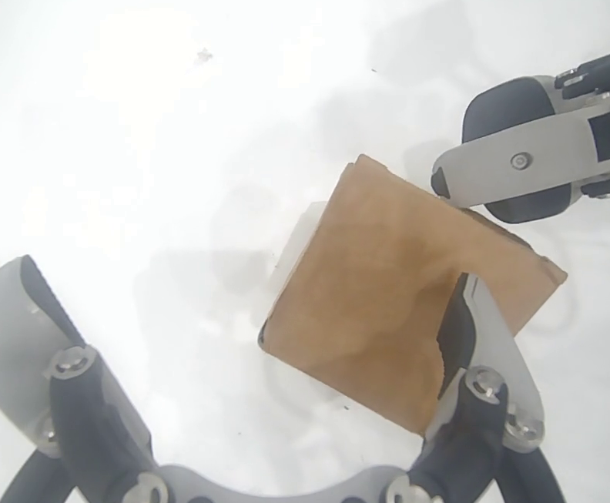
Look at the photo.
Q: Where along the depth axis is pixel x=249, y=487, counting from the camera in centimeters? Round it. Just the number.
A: 21
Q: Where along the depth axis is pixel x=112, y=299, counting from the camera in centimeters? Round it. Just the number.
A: 22
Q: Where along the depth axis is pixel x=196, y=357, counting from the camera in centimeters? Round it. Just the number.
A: 22
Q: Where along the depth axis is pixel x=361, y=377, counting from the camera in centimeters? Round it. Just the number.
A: 14
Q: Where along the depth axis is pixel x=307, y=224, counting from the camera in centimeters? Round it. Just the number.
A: 23
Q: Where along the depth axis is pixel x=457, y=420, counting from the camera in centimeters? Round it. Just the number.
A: 8
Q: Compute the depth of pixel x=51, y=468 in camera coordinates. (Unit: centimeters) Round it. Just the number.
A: 7
